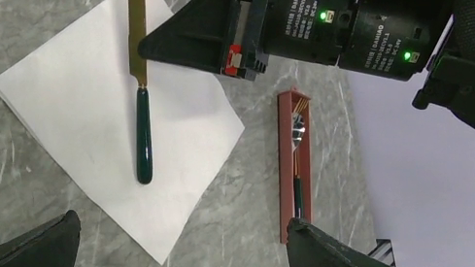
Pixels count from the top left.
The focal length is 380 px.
Question: The gripper needs to line up with the tray at (285, 185); what side-to-side move does that take?
Answer: right by 118 millimeters

